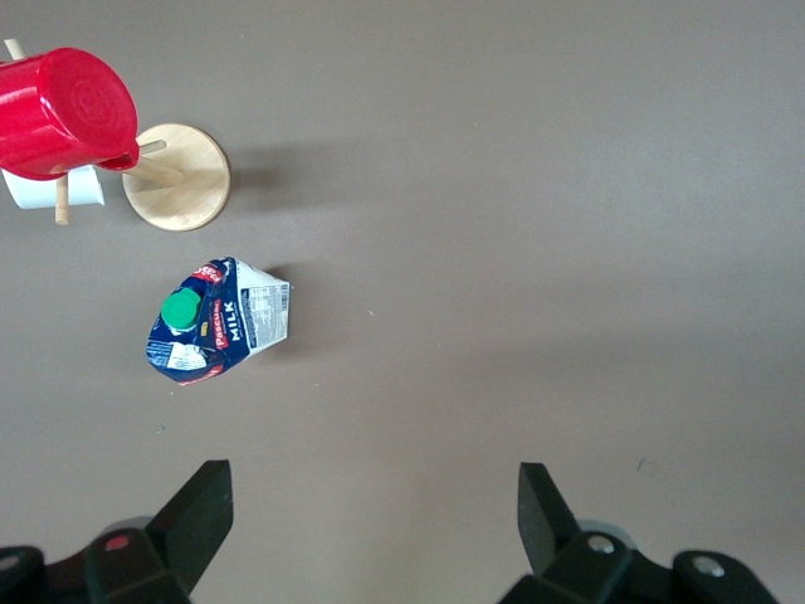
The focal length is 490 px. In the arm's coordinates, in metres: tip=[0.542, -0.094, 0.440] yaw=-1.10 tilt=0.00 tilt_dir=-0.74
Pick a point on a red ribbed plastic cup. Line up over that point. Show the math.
Red ribbed plastic cup: pixel (63, 112)
Spot straight below the gripper: (397, 326)
Error right in the image ~ -0.189 m
Error up in the image ~ 0.170 m
Image right, in the arm's axes = (cos(yaw), sin(yaw)) = (cos(-1.10), sin(-1.10)) = (0.454, -0.891)
Image up, in the arm's axes = (-sin(yaw), cos(yaw)) = (0.891, 0.454)
Move = error right * image right + error up * image up = -0.189 * (0.454, -0.891) + 0.170 * (0.891, 0.454) = (0.066, 0.246) m
Goal = tip + move = (0.542, -0.094) + (0.066, 0.246) = (0.608, 0.152) m
Length of the move = sqrt(0.066**2 + 0.246**2) = 0.255 m
Lined up before the move (within 0.02 m)? 0.255 >= 0.02, so no
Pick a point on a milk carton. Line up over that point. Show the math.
Milk carton: pixel (216, 321)
Spot straight below the gripper: (397, 326)
Error right in the image ~ -0.166 m
Error up in the image ~ 0.027 m
Image right, in the arm's axes = (cos(yaw), sin(yaw)) = (cos(-1.10), sin(-1.10)) = (0.454, -0.891)
Image up, in the arm's axes = (-sin(yaw), cos(yaw)) = (0.891, 0.454)
Move = error right * image right + error up * image up = -0.166 * (0.454, -0.891) + 0.027 * (0.891, 0.454) = (-0.051, 0.160) m
Goal = tip + move = (0.542, -0.094) + (-0.051, 0.160) = (0.491, 0.066) m
Length of the move = sqrt((-0.051)**2 + 0.160**2) = 0.168 m
Lined up before the move (within 0.02 m)? 0.168 >= 0.02, so no
